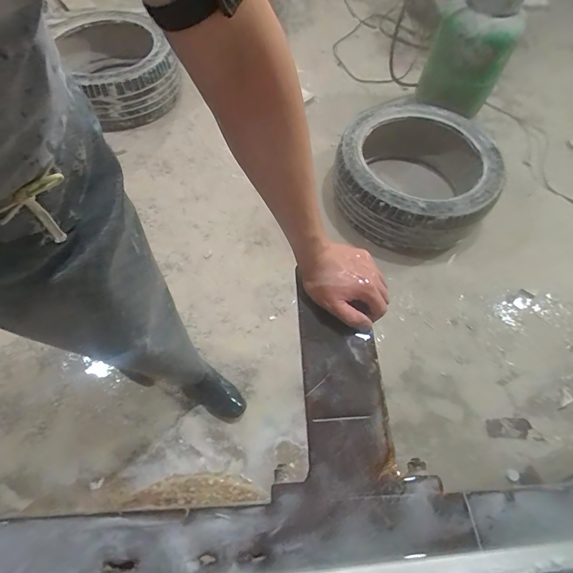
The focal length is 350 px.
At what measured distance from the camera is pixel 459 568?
1.039 feet

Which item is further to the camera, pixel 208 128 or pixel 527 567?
pixel 208 128

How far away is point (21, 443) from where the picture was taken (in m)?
1.051

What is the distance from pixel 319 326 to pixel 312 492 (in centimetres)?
18.3

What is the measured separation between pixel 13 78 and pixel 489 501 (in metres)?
0.561

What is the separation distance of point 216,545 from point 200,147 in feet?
5.396

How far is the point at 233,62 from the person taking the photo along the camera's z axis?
29.1cm

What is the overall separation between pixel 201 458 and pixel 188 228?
0.872 meters

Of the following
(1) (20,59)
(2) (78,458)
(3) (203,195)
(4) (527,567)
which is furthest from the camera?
(3) (203,195)

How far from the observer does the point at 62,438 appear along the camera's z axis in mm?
1062

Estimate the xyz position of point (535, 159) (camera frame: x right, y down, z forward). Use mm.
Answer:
(1135, -578, 1600)

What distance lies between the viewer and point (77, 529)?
1.092ft

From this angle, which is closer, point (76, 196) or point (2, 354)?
point (76, 196)

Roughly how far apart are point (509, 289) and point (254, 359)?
0.968 m

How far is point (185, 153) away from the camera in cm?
168.2

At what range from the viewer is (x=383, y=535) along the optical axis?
1.112 ft

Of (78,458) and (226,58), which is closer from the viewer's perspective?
(226,58)

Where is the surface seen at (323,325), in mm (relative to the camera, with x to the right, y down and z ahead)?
(47, 50, 448)

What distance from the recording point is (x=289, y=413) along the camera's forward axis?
1092mm

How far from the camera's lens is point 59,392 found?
1.124 metres

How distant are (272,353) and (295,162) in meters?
0.926

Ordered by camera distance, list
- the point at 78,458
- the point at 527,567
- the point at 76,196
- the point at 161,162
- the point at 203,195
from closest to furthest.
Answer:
the point at 527,567
the point at 76,196
the point at 78,458
the point at 203,195
the point at 161,162

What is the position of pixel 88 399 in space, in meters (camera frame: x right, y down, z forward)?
(-0.632, 0.359, 1.123)
